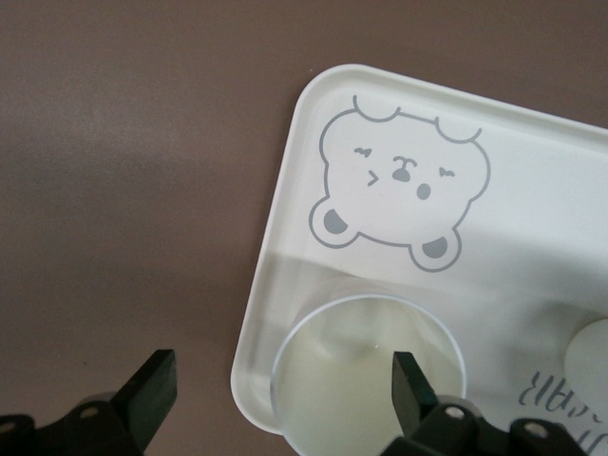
Where does the tray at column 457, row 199 sit laterally compared with the fingertips?
=> right by 10.0 centimetres
Determine if the end effector, advanced 20 centimetres along its pointing direction, would still be short of the tray. Answer yes or no.
=> no
What up/down adjustment of the end effector, in its own frame, centers it on the tray?
=> up by 7.7 centimetres
